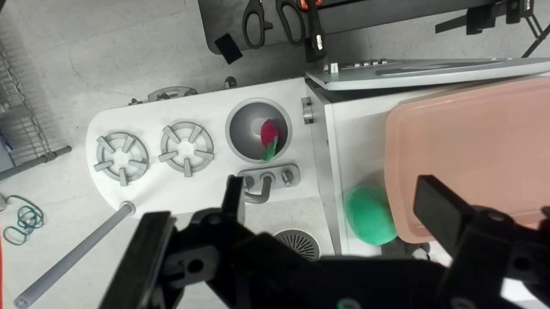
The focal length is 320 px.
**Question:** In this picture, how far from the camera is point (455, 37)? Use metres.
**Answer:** 1.101 m

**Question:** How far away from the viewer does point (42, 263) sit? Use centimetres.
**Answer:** 151.2 cm

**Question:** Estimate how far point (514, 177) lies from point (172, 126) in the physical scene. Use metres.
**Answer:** 0.681 m

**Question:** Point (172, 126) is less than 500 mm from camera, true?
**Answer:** no

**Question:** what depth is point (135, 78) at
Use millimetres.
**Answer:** 1215 mm

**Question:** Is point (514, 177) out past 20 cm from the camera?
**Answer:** yes

